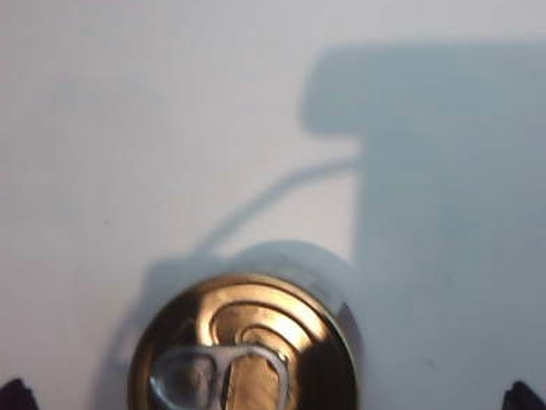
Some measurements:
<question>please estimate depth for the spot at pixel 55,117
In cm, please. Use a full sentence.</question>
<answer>The z-distance from the camera to the spot at pixel 55,117 is 20.1 cm.</answer>
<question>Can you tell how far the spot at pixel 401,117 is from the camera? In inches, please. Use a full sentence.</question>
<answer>Seen from the camera, the spot at pixel 401,117 lies at a depth of 7.1 in.</answer>
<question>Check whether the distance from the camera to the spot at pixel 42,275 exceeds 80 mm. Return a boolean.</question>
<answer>True</answer>
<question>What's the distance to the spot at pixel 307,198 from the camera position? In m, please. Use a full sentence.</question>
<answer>The depth of the spot at pixel 307,198 is 0.185 m.</answer>
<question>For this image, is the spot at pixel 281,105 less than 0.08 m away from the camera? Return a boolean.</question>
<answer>False</answer>
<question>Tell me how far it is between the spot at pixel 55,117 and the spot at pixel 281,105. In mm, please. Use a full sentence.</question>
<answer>A string stretched from the spot at pixel 55,117 to the spot at pixel 281,105 would measure 70 mm.</answer>
